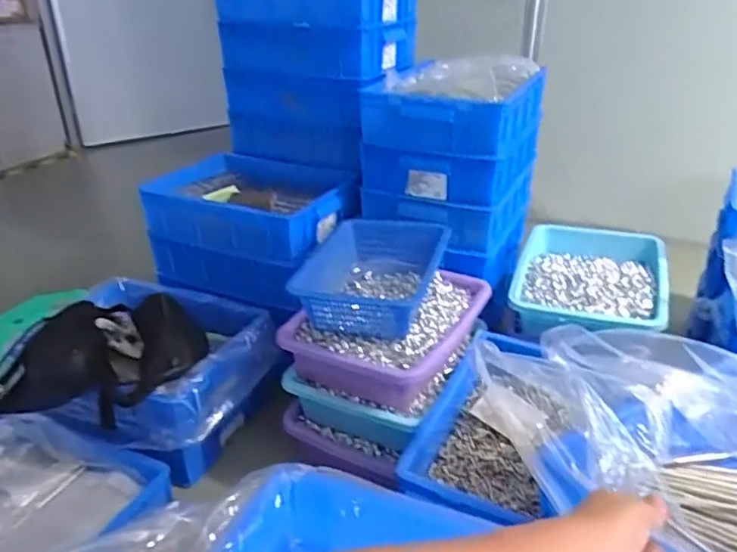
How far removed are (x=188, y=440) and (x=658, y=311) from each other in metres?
0.89

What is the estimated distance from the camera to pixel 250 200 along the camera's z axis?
4.099 feet

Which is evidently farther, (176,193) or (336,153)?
(336,153)

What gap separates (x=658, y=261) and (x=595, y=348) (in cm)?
50.7

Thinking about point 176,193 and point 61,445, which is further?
point 176,193

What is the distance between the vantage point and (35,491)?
102.6 centimetres

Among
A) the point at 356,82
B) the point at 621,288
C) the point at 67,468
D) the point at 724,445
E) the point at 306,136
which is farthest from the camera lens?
the point at 306,136

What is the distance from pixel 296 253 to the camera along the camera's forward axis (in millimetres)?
1196

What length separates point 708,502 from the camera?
0.73 m

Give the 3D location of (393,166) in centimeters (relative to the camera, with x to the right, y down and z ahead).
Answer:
(5.1, -21.8, 114.7)

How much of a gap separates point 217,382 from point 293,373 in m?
0.14

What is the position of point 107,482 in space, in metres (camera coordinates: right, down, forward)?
(-0.458, 0.362, 1.010)

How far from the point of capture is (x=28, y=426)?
3.518 ft

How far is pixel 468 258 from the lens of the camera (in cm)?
116.1

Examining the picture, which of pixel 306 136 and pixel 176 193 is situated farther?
pixel 306 136

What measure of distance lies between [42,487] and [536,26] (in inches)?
70.33

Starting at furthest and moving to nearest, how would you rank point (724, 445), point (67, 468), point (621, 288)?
point (621, 288)
point (67, 468)
point (724, 445)

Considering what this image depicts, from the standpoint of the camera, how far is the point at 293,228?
45.40 inches

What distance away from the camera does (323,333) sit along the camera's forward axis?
3.341ft

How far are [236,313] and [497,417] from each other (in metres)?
0.59

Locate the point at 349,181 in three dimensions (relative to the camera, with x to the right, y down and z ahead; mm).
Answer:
(-43, -213, 1288)

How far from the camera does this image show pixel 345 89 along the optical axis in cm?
135.2

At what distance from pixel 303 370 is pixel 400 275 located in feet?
0.87
